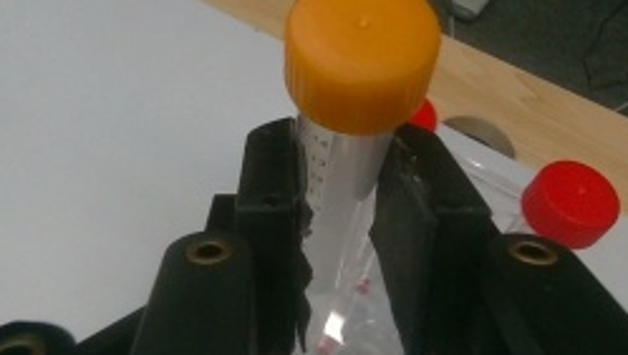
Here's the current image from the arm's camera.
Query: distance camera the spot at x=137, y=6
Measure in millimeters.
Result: Approximately 352 mm.
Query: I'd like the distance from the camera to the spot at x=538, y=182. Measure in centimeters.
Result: 14.3 cm from the camera.
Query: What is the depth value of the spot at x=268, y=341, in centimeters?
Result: Depth: 8.3 cm.
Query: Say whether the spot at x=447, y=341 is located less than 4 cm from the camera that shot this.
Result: nope
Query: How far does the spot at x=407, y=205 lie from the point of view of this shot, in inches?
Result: Depth: 3.2 in.
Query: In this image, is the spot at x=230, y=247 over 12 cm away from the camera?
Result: nope
